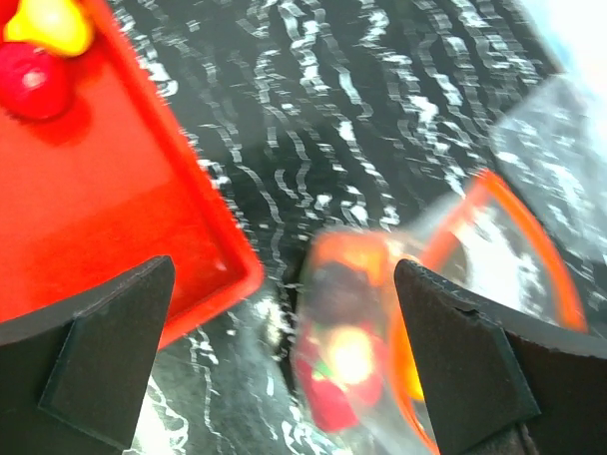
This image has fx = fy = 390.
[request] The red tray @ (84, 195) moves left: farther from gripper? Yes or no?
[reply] yes
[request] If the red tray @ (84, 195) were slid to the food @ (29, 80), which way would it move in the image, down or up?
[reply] up
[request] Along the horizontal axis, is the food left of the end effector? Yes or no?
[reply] yes
